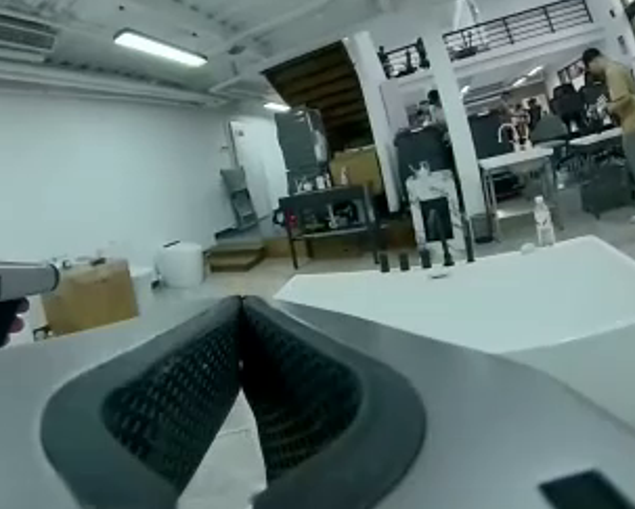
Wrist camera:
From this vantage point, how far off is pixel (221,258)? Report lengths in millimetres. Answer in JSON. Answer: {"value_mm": 4381}
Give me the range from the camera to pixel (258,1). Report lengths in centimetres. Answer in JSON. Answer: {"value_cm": 241.4}
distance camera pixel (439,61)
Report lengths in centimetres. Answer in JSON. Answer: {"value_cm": 309.4}
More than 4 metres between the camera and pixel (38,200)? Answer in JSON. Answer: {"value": false}
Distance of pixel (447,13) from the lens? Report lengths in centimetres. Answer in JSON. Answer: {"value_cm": 665.5}
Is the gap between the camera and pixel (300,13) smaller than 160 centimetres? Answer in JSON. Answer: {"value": false}
